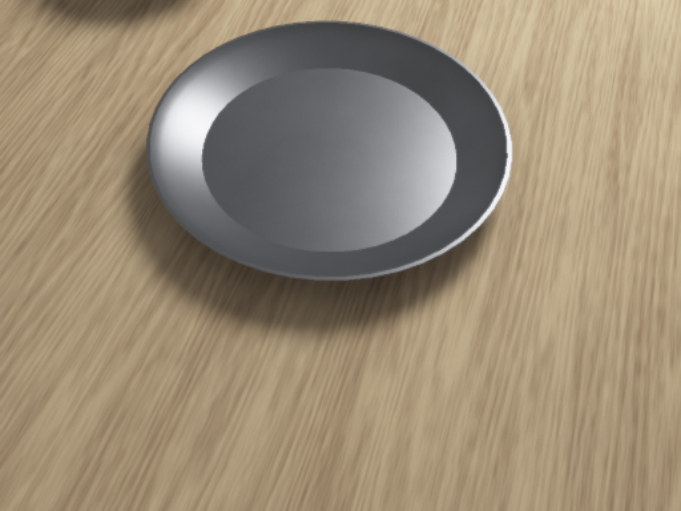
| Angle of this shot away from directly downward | 37° |
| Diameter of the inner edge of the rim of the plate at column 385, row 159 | 0.135 meters |
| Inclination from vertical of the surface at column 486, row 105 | 57° |
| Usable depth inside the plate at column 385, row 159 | 0.010 meters |
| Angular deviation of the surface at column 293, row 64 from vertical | 66° |
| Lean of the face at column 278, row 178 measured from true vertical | 90° |
